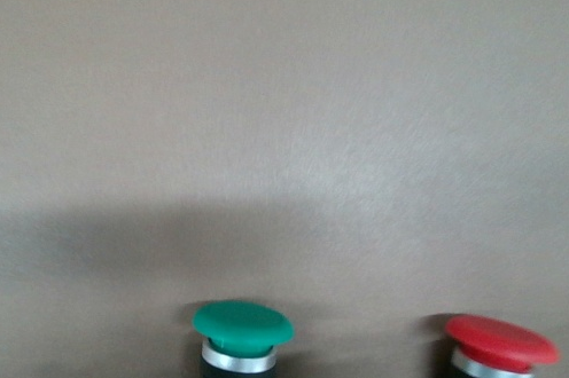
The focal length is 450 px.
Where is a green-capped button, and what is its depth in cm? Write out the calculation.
Pixel: (242, 324)
Edges: (195, 329), (293, 329)
Size in the image = 293 − 195 = 98 px
True size ≈ 3.6 cm
Distance from the camera = focal length × true size / size in the image = 450 × 3.6 / 98 = 16.5 cm
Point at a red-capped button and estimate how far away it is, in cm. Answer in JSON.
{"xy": [499, 345], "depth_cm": 15.9}
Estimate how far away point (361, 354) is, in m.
0.187
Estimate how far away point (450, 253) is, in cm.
18.5
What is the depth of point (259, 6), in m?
0.179
